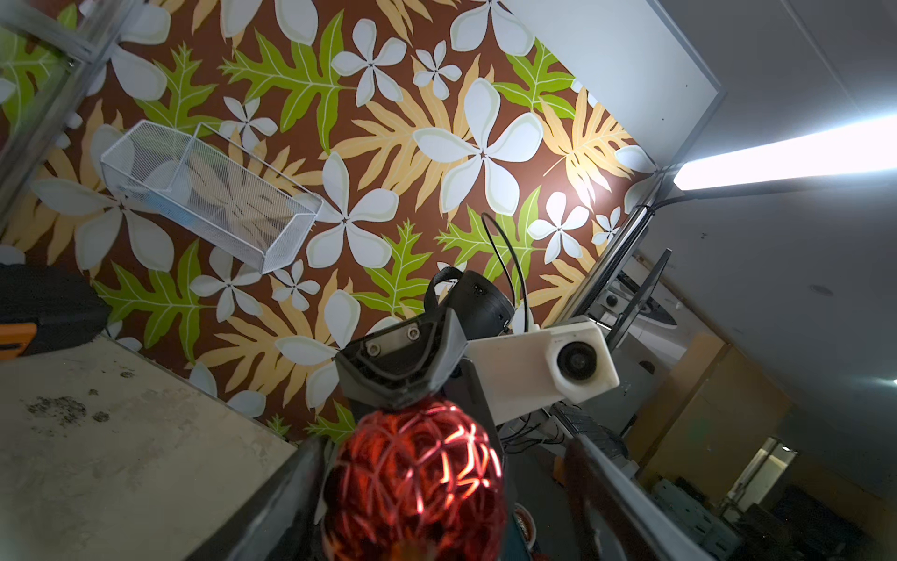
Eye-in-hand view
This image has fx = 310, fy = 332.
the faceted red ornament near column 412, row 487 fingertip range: 1.6 cm
